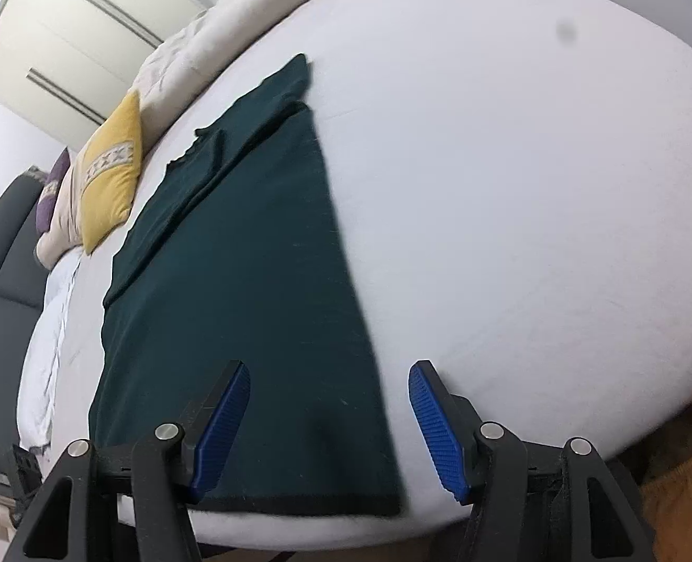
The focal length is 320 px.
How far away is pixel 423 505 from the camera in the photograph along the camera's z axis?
12.3 centimetres

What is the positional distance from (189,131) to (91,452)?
0.745 meters

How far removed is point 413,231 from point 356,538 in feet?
0.579

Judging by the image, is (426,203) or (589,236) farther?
(426,203)

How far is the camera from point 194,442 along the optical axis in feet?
0.222

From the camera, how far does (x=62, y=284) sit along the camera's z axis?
1.057 meters

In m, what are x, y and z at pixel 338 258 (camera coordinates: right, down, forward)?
(-0.005, -0.015, 0.209)

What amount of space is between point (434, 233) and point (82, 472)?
0.618 feet

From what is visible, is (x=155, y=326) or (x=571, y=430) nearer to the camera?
(x=571, y=430)

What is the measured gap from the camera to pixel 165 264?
34.2cm

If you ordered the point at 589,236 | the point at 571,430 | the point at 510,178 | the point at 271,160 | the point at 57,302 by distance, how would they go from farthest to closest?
1. the point at 57,302
2. the point at 271,160
3. the point at 510,178
4. the point at 589,236
5. the point at 571,430

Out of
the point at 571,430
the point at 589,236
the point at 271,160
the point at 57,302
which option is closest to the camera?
the point at 571,430

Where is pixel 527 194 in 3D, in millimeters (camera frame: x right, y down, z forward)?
(102, -49, 156)

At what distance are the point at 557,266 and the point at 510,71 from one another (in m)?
0.169

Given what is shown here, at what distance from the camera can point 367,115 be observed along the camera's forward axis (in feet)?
0.826

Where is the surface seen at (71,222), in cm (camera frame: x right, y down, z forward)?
(-125.1, -28.5, 106.8)

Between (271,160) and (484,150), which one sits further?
(271,160)

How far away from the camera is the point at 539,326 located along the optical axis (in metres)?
0.131

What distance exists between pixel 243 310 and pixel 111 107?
9.650ft

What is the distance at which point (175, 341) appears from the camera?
0.263 m

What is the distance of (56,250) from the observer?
3.625 ft

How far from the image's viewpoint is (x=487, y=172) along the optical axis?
0.173 meters

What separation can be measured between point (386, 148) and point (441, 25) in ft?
0.682
